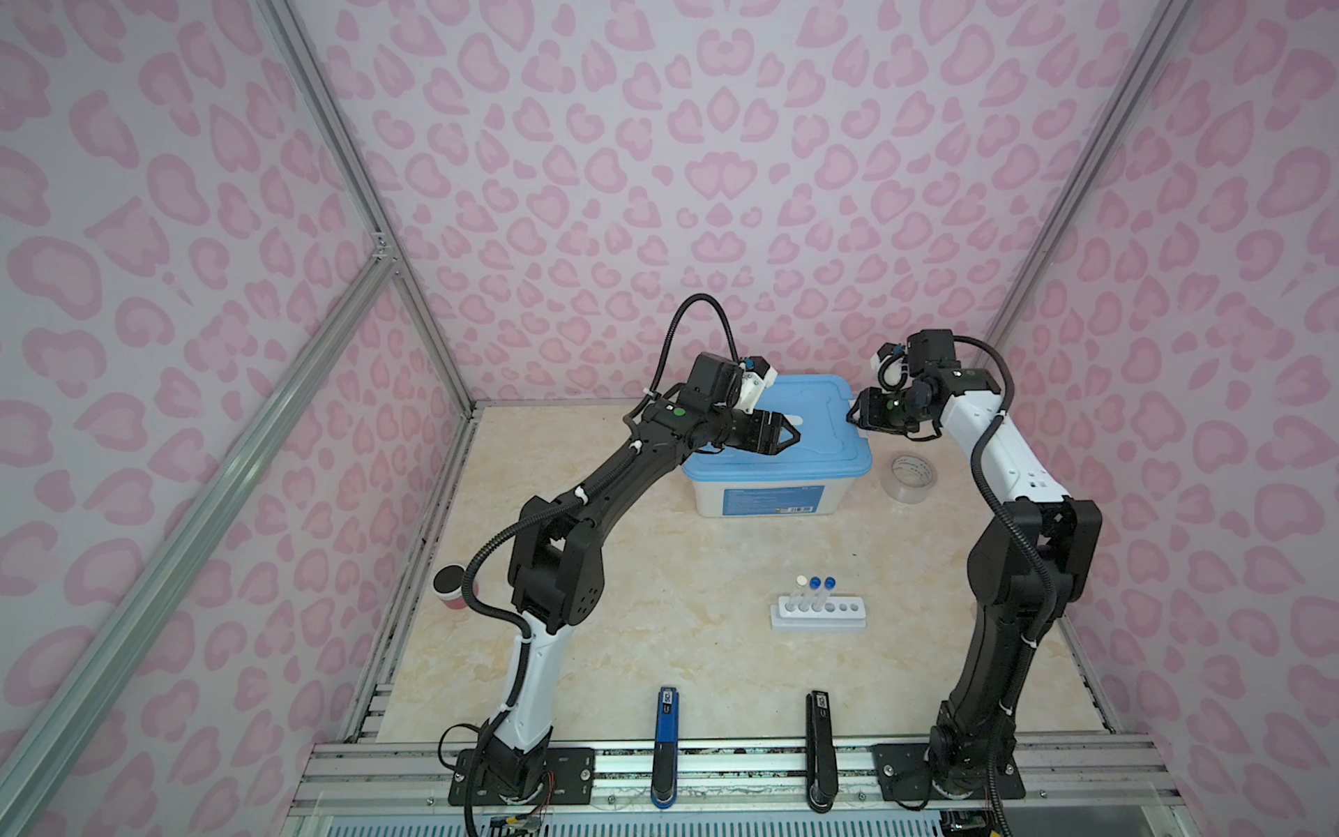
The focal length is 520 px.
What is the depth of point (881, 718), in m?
0.799
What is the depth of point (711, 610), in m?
0.910
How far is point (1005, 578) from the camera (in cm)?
53.7
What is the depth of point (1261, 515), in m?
0.638
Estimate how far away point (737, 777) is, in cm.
76.0
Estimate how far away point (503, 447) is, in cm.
115.6
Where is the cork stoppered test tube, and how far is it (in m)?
(801, 581), 0.769 m
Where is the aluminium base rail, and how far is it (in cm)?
(1070, 783), 74.2 cm
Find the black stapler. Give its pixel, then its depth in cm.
(821, 772), 69.8 cm
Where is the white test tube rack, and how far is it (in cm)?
(839, 613), 85.8 cm
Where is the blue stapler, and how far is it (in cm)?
(664, 768), 70.9 cm
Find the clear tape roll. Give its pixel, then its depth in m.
(909, 479), 1.081 m
